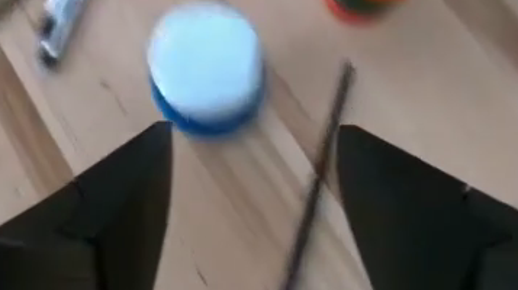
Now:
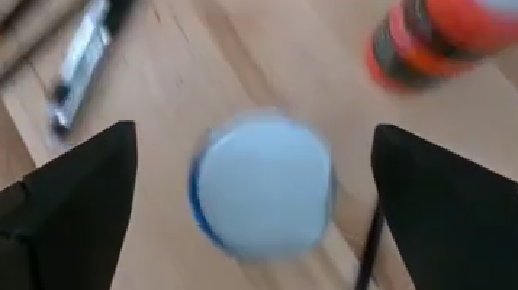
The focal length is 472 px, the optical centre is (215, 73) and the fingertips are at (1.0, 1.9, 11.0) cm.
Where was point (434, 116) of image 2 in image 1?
[385, 46]
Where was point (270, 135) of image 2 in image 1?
[208, 26]
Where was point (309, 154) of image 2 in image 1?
[237, 36]
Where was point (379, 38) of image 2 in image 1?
out of view
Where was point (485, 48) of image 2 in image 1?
out of view
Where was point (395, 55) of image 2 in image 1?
out of view
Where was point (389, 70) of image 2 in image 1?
[343, 2]
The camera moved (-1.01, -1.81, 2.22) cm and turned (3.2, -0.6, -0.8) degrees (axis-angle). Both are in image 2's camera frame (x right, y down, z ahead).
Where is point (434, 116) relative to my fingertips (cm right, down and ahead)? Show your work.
Same point in image 1: (385, 46)
Lens distortion: small
Without the rotation = (385, 46) rotated by (-3.2, 0.6, 0.8) degrees = (391, 75)
Disparity in x = 391 − 434 = -43 px
Pixels from centre = 391 − 215 = 176 px
Depth = (focal length × move right − pixels from centre × move ahead) / disparity = (472 × (-1.01) − 176 × 2.22) / (-43) = (-476.72 − 390.72) / (-43) = -867.44 / (-43) = 20.2 cm
Right of the camera = (x − centre x) × depth / focal length = (434 − 215) × 20.2 / 472 = 9.4 cm
Down from the camera = (y − centre y) × depth / focal length = (116 − 73) × 20.2 / 472 = 1.8 cm
From the fingertips = (right, down, depth) − fingertips = (9.4, 1.8, 20.2) − (1.0, 1.9, 11.0) = (8.4, -0.1, 9.2) cm
Between the fingers? no
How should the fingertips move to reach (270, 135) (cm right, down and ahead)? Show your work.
Same point in image 1: (208, 26)
Lens distortion: small
Without the rotation = (208, 26) rotated by (-3.2, 0.6, 0.8) degrees = (213, 52)
Disparity in y = 52 − 135 = -83 px
Pixels from centre = 52 − 73 = -21 px
Depth = (focal length × move down − pixels from centre × move ahead) / disparity = (472 × (-1.81) − (-21) × 2.22) / (-83) = (-854.32 − (-46.62)) / (-83) = -807.7 / (-83) = 9.7 cm
Right of the camera = (x − centre x) × depth / focal length = (270 − 215) × 9.7 / 472 = 1.1 cm
Down from the camera = (y − centre y) × depth / focal length = (135 − 73) × 9.7 / 472 = 1.3 cm
From the fingertips = (right, down, depth) − fingertips = (1.1, 1.3, 9.7) − (1.0, 1.9, 11.0) = (0.1, -0.6, -1.3) cm
Between the fingers? maybe
